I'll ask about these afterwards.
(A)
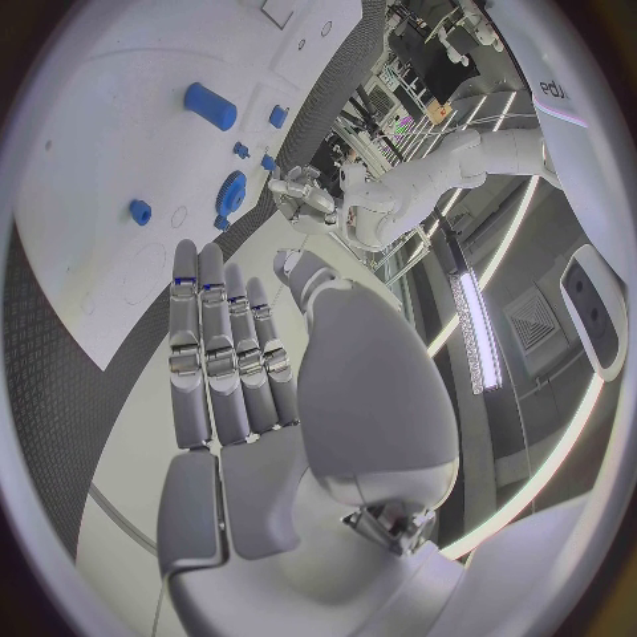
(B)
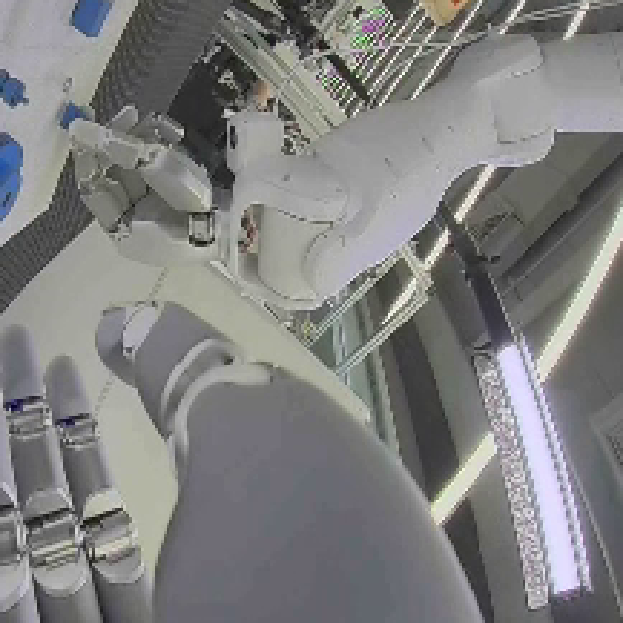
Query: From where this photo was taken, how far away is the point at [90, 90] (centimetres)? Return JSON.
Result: {"result_cm": 31.2}
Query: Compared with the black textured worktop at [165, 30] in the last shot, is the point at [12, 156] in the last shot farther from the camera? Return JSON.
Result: {"result": false}
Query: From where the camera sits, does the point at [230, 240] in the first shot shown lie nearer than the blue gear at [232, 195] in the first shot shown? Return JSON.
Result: {"result": false}
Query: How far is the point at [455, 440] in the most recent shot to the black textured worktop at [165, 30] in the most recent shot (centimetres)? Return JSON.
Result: {"result_cm": 238.7}
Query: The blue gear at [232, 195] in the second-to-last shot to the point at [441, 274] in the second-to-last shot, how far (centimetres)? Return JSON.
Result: {"result_cm": 269.5}
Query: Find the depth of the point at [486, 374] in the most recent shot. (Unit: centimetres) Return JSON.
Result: {"result_cm": 73.0}
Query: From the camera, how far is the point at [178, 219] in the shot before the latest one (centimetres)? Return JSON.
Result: {"result_cm": 16.4}
